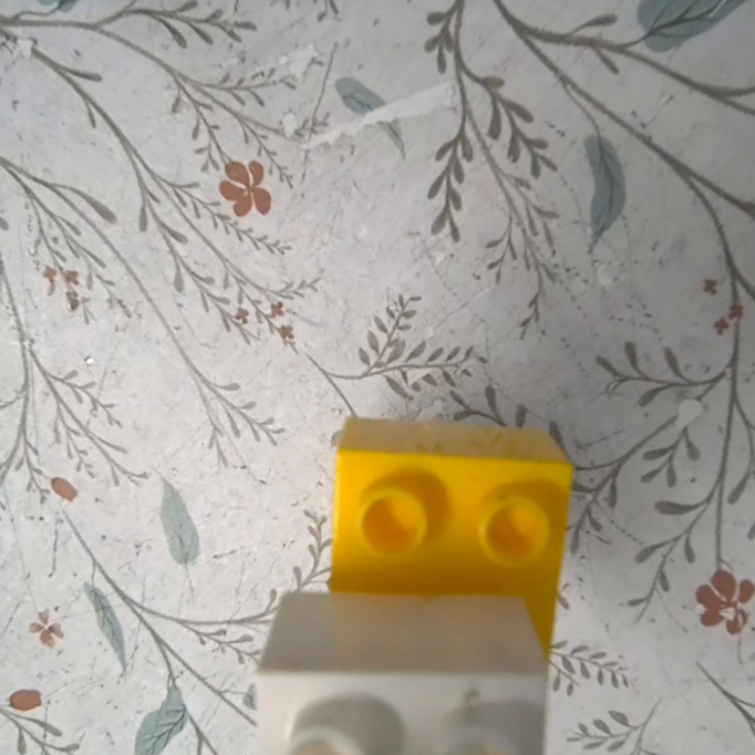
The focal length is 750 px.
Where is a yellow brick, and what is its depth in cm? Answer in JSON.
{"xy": [452, 494], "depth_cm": 10.0}
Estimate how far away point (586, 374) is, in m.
0.212
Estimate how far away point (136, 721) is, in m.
0.244
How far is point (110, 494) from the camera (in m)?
0.225
